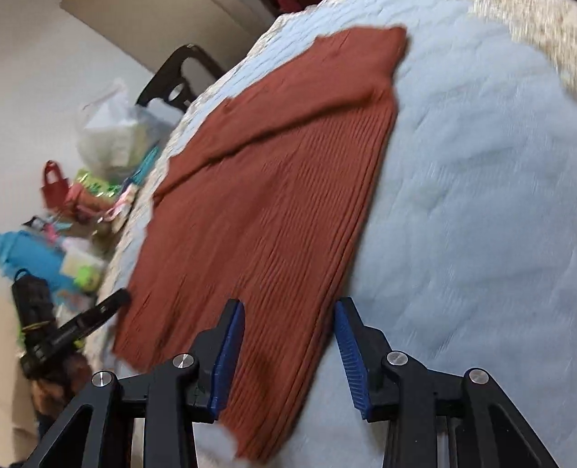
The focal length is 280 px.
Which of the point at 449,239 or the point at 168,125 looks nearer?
the point at 449,239

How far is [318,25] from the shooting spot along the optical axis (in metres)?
0.372

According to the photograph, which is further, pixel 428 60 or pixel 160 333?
pixel 160 333

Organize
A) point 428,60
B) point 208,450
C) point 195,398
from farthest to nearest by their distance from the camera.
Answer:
point 428,60 → point 208,450 → point 195,398

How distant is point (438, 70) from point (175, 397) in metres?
0.241

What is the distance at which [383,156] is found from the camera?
0.160m

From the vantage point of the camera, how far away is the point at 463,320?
0.094 meters

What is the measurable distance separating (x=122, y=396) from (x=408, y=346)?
10.9cm

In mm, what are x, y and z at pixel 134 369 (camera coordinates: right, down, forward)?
(-154, 136, 226)

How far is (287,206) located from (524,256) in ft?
0.453

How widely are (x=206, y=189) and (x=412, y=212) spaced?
21.9cm

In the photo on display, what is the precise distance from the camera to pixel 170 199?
367 mm

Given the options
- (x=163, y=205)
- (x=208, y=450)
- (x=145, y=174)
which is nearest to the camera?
(x=208, y=450)

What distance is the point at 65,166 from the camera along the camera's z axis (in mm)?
803

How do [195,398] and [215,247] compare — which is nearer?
[195,398]

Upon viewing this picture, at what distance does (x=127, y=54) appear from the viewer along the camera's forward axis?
1040 mm

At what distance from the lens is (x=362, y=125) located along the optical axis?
0.577 feet

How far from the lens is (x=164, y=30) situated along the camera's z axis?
0.937 m

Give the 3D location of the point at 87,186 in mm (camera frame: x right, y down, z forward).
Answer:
(-751, -179, 835)

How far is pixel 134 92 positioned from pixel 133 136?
1.463 ft

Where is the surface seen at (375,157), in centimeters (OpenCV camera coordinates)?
(5.2, -4.6, 15.7)

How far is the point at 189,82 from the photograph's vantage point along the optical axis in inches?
34.37

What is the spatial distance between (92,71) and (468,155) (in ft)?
4.801
